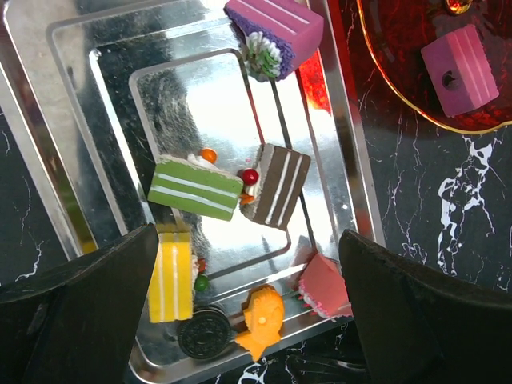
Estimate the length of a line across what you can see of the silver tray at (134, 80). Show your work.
True size ~ 27.9 cm
Edges: (32, 176), (370, 176)
Size in the image = 370 - 32 = 338 px
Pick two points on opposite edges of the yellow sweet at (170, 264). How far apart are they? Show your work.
True size ~ 6.6 cm
Edges: (170, 233), (170, 321)
Size in the image = 321 - 233 = 88 px
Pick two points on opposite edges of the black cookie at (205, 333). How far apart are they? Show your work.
True size ~ 4.7 cm
Edges: (184, 351), (225, 317)
Size in the image = sqrt((225 - 184)**2 + (351 - 317)**2) = 53 px
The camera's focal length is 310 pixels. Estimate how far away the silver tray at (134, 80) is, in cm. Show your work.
Distance from the camera = focal length * true size / size in the image = 310 * 27.9 / 338 = 25.6 cm
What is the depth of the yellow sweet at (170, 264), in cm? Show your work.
Distance from the camera = focal length * true size / size in the image = 310 * 6.6 / 88 = 23.2 cm
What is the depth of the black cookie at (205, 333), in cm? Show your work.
Distance from the camera = focal length * true size / size in the image = 310 * 4.7 / 53 = 27.5 cm
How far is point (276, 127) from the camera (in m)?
0.263
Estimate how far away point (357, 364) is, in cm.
32.2
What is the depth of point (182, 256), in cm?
23.0
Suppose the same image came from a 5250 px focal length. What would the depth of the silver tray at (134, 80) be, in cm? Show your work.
Distance from the camera = focal length * true size / size in the image = 5250 * 27.9 / 338 = 433.4 cm
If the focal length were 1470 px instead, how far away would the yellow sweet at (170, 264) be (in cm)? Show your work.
Distance from the camera = focal length * true size / size in the image = 1470 * 6.6 / 88 = 110.2 cm
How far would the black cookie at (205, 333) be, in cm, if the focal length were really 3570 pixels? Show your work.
Distance from the camera = focal length * true size / size in the image = 3570 * 4.7 / 53 = 316.6 cm
